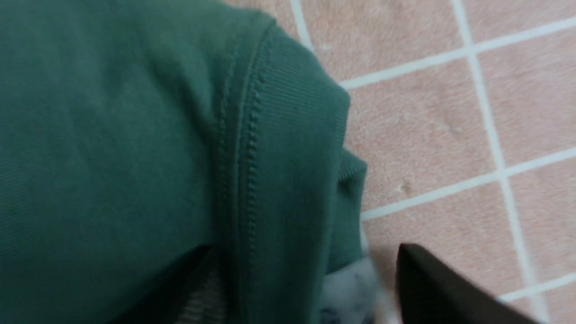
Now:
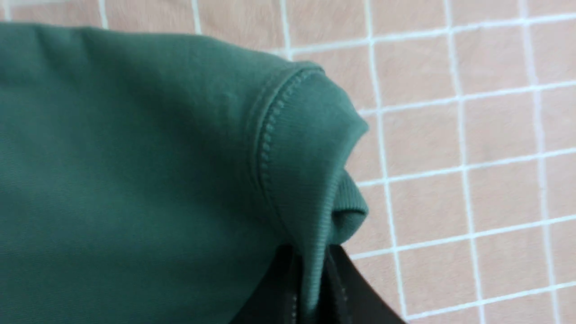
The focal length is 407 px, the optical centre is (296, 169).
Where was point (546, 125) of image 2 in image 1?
out of view
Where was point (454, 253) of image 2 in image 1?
out of view
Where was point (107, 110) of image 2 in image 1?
out of view
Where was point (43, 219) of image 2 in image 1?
out of view
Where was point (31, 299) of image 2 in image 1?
out of view
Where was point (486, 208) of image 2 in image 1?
out of view
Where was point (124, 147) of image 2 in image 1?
out of view
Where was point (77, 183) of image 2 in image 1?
out of view
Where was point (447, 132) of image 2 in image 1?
out of view
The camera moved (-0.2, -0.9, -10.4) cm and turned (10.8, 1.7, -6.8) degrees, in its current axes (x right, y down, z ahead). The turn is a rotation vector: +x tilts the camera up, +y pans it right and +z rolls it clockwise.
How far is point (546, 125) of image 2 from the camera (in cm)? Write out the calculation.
In image 1: out of view, so can't triangulate
Estimated depth ≈ 24.4 cm
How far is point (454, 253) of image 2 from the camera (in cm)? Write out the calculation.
In image 1: out of view, so can't triangulate
Estimated depth ≈ 24.0 cm
